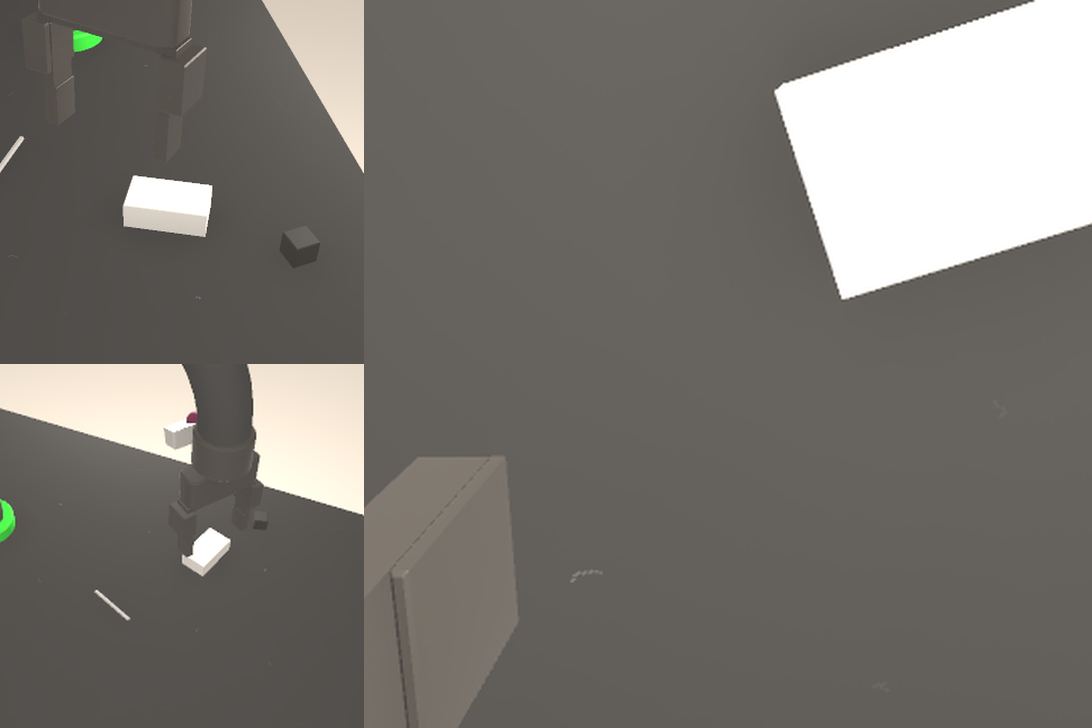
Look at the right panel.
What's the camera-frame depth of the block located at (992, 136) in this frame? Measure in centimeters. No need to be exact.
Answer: 19 cm
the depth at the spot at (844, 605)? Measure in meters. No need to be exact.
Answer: 0.25 m
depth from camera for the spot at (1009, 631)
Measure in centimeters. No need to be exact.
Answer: 25 cm
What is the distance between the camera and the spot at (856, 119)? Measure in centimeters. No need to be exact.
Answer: 19 cm
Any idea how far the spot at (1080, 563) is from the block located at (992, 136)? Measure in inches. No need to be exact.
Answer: 4 in
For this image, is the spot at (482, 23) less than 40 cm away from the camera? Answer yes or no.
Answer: Yes
